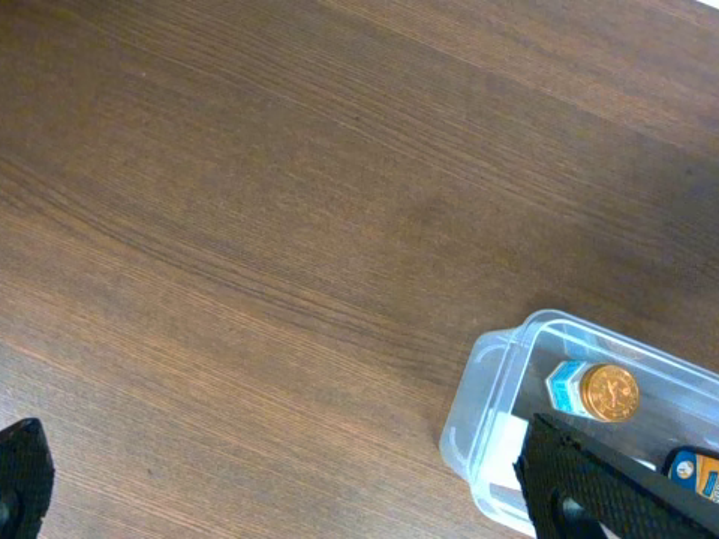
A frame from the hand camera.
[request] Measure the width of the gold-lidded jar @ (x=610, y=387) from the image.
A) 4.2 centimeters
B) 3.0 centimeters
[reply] A
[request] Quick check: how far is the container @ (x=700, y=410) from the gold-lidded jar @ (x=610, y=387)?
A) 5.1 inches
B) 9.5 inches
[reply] A
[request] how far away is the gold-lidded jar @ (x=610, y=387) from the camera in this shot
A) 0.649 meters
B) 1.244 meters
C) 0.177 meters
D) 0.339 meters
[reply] D
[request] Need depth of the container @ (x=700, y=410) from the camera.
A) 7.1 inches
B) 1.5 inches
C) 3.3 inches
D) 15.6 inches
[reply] D
